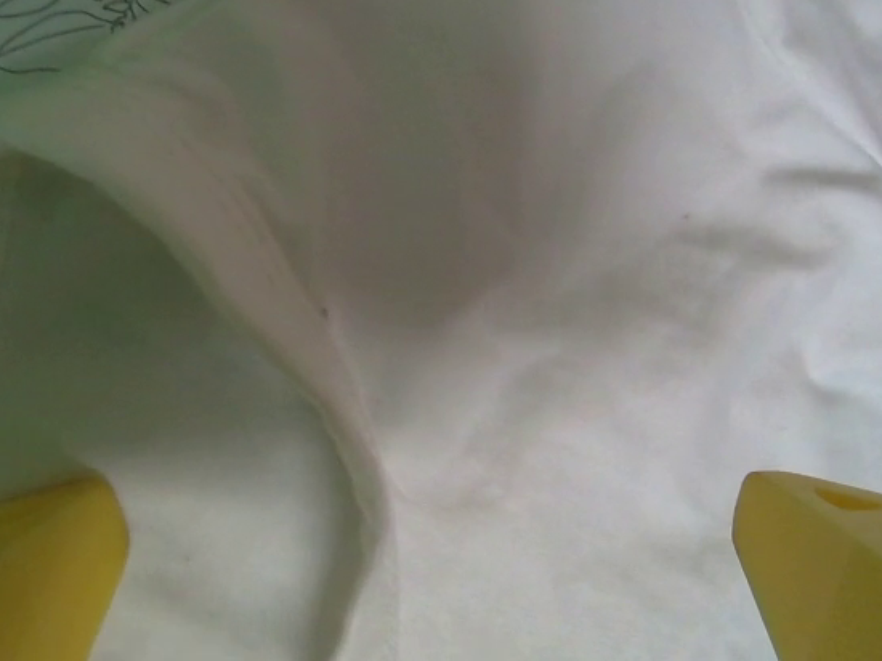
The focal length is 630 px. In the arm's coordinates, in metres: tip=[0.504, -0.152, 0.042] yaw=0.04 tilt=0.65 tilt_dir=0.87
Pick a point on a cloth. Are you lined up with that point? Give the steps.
Cloth: at (530, 183)
Where the gripper would land if lowered vertically: (371, 470)
Gap right in the image ≈ 0.034 m
Gap up in the image ≈ 0.053 m
Image right, in the arm's axes = (cos(yaw), sin(yaw)) = (cos(0.04), sin(0.04)) = (0.999, 0.040)
Image up, in the arm's axes = (-sin(yaw), cos(yaw)) = (-0.040, 0.999)
Move = gap right * image right + gap up * image up = 0.034 * (0.999, 0.040) + 0.053 * (-0.040, 0.999) = (0.032, 0.054) m
Target = tip + move = (0.504, -0.152) + (0.032, 0.054) = (0.536, -0.098) m
Distance to move = sqrt(0.032^2 + 0.054^2) = 0.063 m
Lined up (within 0.02 m)? 0.063 >= 0.02, so no
